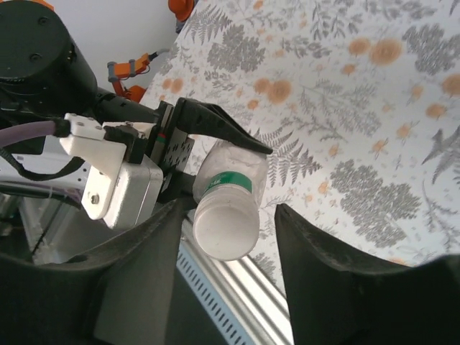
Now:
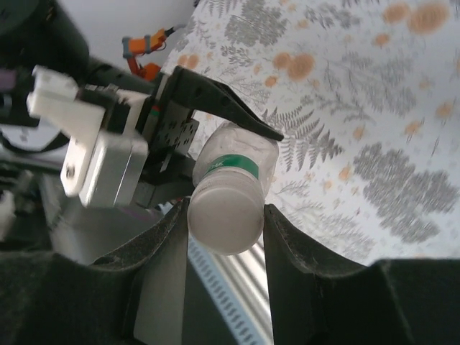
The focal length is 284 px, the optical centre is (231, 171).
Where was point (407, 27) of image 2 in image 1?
[370, 59]
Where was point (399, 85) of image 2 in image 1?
[366, 109]
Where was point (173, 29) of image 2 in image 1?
[156, 53]
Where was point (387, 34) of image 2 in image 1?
[353, 64]
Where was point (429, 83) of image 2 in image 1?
[390, 107]
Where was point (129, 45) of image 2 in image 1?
[114, 69]
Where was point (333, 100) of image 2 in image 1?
[310, 122]
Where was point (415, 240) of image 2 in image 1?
[386, 244]
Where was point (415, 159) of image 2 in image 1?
[383, 173]
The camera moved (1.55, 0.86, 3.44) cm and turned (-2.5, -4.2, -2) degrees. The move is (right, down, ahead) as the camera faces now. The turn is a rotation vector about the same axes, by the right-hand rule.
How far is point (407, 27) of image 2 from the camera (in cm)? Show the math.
Match in image 1: (370, 59)
Lens distortion: small
Corrected for the turn = (370, 59) rotated by (2.5, 4.2, 2) degrees = (404, 45)
Disparity in y = 45 − 27 = 18 px
Pixels from centre = 45 − 171 = -126 px
Depth = (focal length × move down − pixels from centre × move ahead) / disparity = (284 × 0.86 − (-126) × 3.44) / 18 = (244.24 − (-433.44)) / 18 = 677.68 / 18 = 37.6 cm
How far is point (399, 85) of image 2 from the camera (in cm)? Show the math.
Match in image 1: (366, 109)
Lens distortion: small
Corrected for the turn = (366, 109) rotated by (2.5, 4.2, 2) degrees = (397, 99)
Disparity in y = 99 − 85 = 14 px
Pixels from centre = 99 − 171 = -72 px
Depth = (focal length × move down − pixels from centre × move ahead) / disparity = (284 × 0.86 − (-72) × 3.44) / 14 = (244.24 − (-247.68)) / 14 = 491.92 / 14 = 35.1 cm
